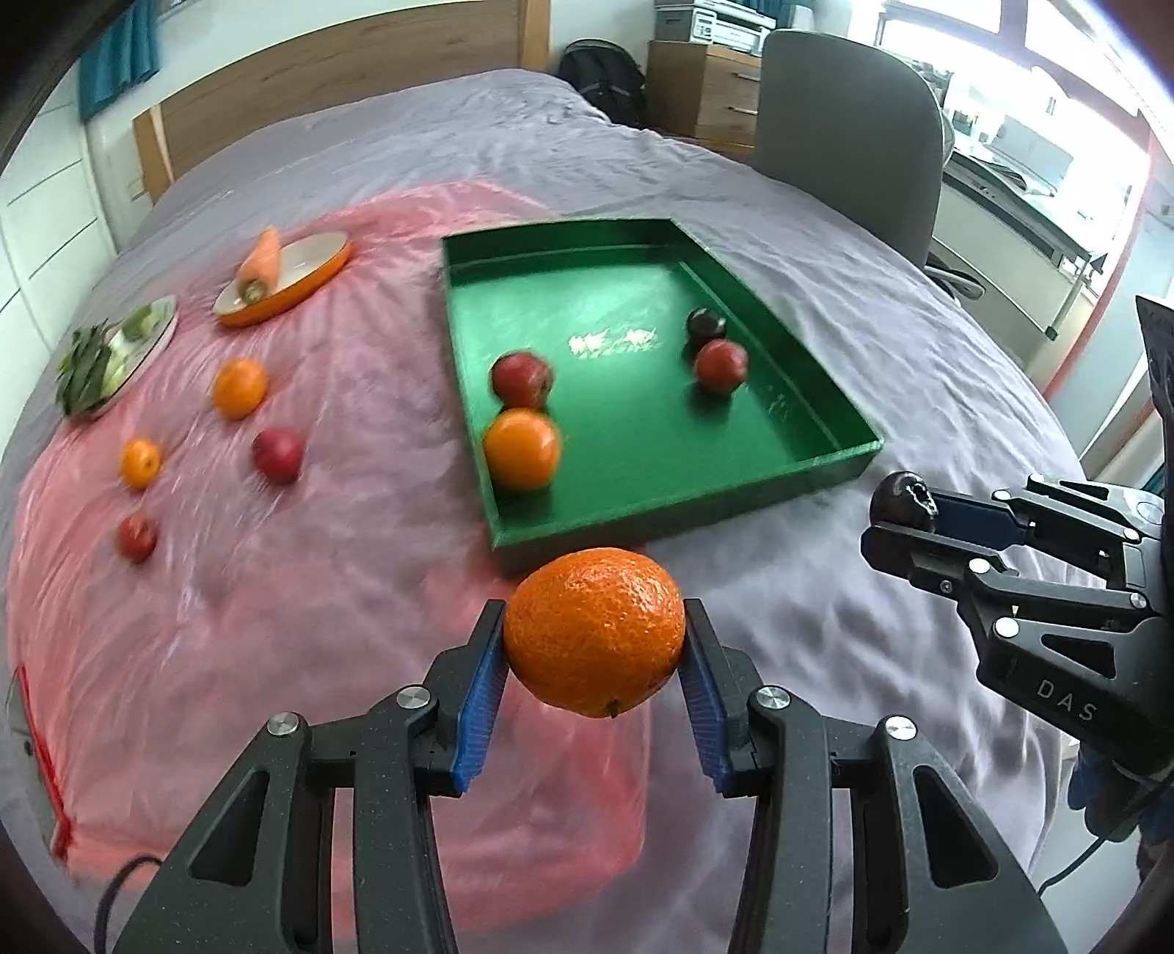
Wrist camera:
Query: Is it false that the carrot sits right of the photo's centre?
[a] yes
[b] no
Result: [a] yes
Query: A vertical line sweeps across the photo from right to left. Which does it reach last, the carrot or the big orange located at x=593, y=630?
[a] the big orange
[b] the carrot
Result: [b] the carrot
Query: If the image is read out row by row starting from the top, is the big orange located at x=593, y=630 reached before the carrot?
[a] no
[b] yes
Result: [a] no
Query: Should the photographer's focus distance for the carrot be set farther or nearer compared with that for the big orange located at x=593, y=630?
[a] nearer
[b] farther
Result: [b] farther
